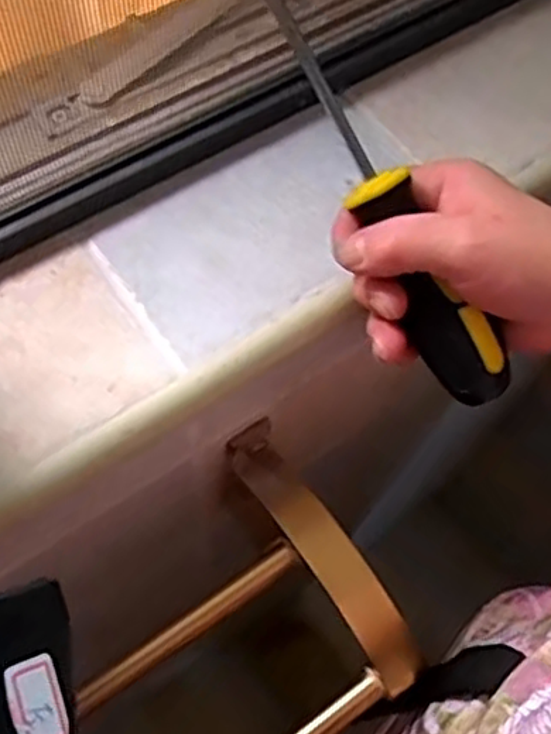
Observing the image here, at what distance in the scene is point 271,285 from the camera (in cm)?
34.8

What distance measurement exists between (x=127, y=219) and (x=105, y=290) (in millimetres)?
38

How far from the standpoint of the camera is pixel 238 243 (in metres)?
0.35

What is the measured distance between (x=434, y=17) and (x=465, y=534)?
91.9 cm

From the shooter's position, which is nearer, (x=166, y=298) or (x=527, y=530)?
(x=166, y=298)

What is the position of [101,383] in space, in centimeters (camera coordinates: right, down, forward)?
(-7.0, 0.7, 32.1)

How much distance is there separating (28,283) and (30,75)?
156 millimetres

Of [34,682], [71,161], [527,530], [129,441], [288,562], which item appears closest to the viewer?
[34,682]

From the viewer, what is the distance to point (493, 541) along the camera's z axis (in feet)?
3.93

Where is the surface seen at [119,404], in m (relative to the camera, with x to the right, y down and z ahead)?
(-0.062, 0.015, 0.317)

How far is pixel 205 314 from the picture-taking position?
0.34m

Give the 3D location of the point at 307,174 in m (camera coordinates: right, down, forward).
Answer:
(0.015, -0.090, 0.376)

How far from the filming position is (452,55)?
416mm

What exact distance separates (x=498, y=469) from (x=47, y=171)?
94.5 centimetres

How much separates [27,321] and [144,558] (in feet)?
0.62

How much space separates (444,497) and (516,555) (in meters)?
0.13

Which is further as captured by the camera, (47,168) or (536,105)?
(536,105)

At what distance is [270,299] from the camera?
1.131 ft

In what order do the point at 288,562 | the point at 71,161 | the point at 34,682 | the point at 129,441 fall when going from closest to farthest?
the point at 34,682 → the point at 129,441 → the point at 71,161 → the point at 288,562

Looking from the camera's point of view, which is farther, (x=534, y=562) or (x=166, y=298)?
(x=534, y=562)

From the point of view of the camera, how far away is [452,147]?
0.39 metres

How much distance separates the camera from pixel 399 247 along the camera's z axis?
0.974 feet

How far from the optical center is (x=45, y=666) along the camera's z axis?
0.708ft
